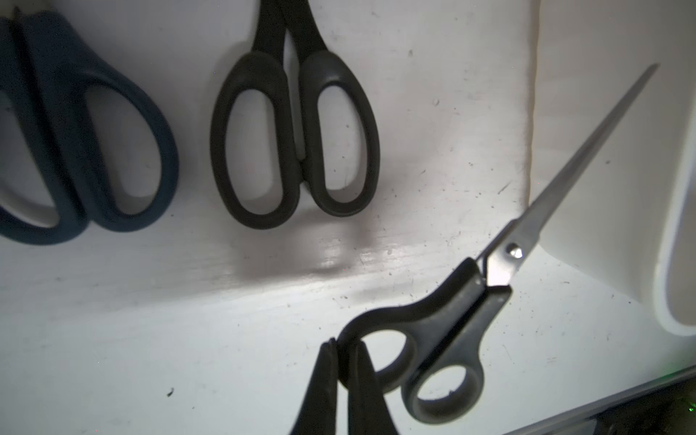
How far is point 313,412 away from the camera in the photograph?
6.2 cm

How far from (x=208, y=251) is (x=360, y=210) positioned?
0.239ft

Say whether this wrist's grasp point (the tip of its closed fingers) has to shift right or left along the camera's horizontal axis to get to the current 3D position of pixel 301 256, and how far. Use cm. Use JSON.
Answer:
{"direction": "left", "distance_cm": 2.2}

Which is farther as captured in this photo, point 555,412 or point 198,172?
point 555,412

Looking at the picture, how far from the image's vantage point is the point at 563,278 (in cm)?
18.0

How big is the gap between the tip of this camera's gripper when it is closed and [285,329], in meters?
0.05

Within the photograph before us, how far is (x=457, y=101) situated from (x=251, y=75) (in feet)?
0.32

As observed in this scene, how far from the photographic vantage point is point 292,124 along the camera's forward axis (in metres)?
0.10

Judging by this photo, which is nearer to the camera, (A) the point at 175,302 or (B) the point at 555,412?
(A) the point at 175,302

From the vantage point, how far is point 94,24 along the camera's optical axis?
85 millimetres

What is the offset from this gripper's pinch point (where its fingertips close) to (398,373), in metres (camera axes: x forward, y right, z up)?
(0.002, 0.021, -0.009)

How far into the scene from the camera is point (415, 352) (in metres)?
0.09

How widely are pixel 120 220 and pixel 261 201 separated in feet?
0.17

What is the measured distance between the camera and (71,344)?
109 millimetres

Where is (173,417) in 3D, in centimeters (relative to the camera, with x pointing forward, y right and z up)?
(13.1, -9.2, -10.3)

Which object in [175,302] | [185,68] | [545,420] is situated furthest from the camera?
[545,420]

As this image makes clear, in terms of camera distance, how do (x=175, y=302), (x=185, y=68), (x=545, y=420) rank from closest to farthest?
(x=185, y=68) < (x=175, y=302) < (x=545, y=420)

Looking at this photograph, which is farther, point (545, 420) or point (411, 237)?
point (545, 420)

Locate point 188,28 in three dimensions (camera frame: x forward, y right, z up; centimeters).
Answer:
(9.2, -5.9, 6.5)

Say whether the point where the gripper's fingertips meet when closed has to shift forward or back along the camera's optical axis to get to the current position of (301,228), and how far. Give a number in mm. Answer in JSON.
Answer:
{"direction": "forward", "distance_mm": 26}

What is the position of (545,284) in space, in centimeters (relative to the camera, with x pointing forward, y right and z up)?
(17.7, 14.6, -4.9)

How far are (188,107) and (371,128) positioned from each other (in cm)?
7.6

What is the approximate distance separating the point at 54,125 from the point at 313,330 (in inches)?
5.21

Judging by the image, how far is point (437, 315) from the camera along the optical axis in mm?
90

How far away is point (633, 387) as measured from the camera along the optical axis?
0.25m

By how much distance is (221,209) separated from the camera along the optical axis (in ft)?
0.36
